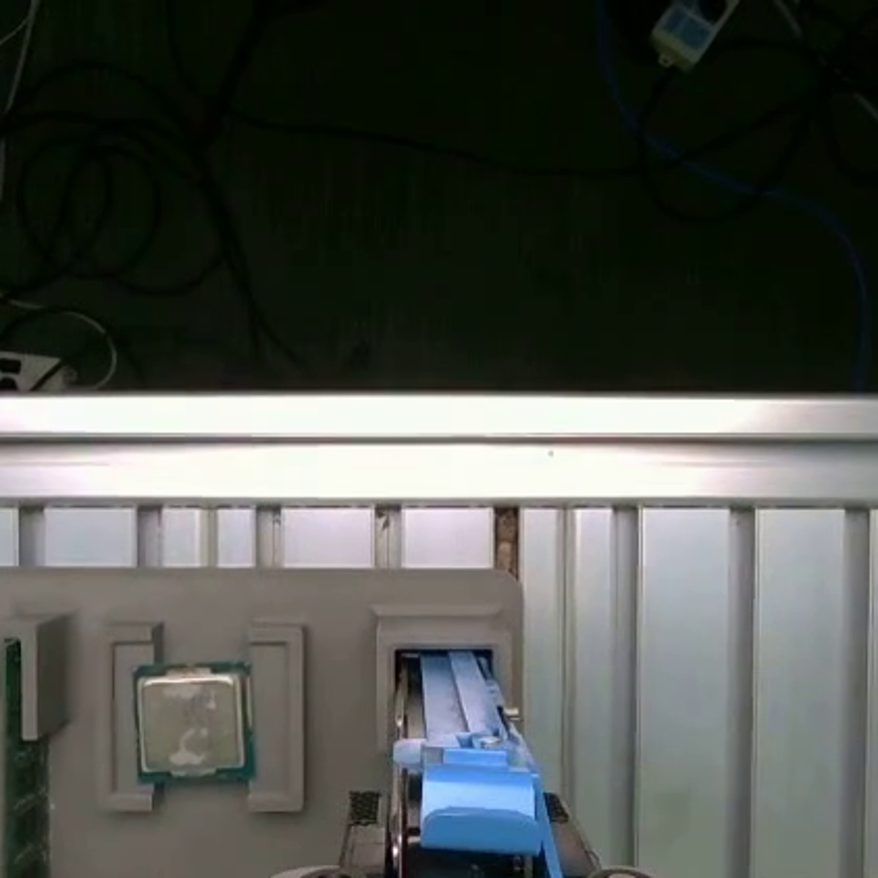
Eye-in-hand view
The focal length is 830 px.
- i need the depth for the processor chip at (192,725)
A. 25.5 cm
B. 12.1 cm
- A.
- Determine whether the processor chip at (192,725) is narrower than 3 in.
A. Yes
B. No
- A.
